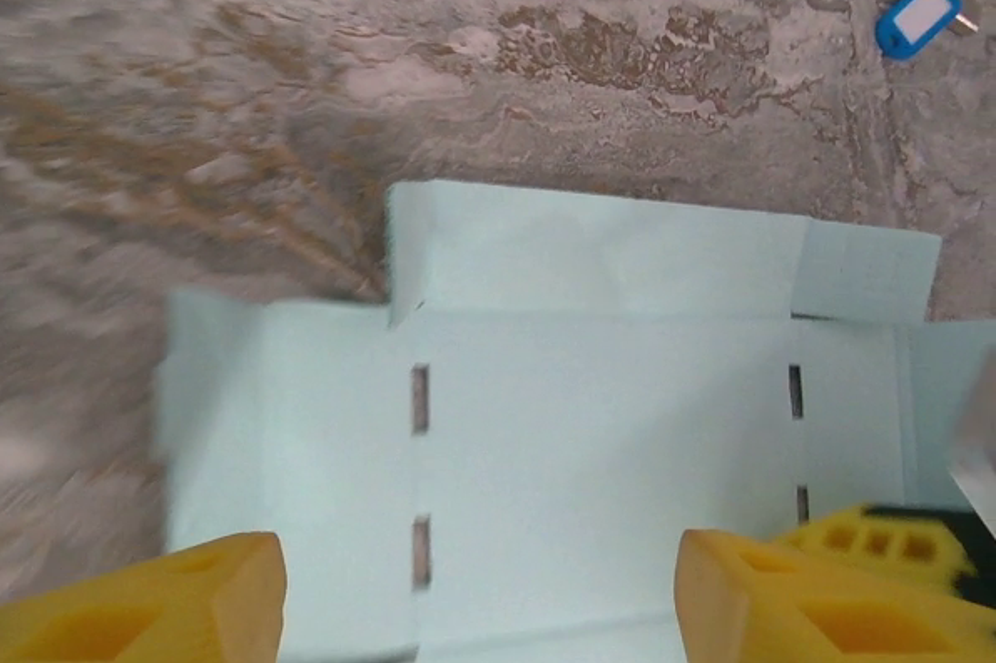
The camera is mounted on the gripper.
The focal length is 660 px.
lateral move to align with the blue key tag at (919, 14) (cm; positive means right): 19.5
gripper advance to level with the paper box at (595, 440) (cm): 11.2
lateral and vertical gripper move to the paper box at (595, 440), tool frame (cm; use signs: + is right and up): (3.9, -5.8)
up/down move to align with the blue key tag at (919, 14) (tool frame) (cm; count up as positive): 7.2
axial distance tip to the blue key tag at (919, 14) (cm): 25.1
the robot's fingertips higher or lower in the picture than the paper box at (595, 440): lower
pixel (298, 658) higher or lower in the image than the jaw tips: lower
